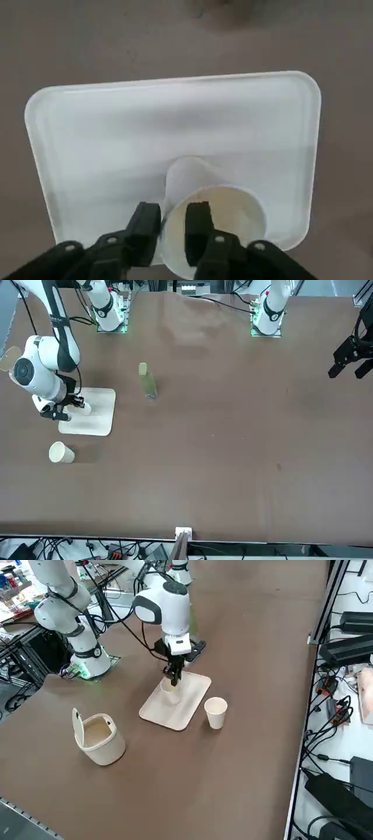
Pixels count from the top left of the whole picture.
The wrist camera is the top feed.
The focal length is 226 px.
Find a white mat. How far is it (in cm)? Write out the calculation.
Pixel: (105, 146)
Edge pixels: (35, 160), (315, 160)
Apparent span = 315 - 35 = 280 px
True span ≈ 31.4 cm
Depth = focal length * true span / apparent span = 226 * 31.4 / 280 = 25.3 cm
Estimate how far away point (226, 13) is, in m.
0.221
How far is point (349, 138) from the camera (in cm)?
26.2
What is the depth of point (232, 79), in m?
0.234
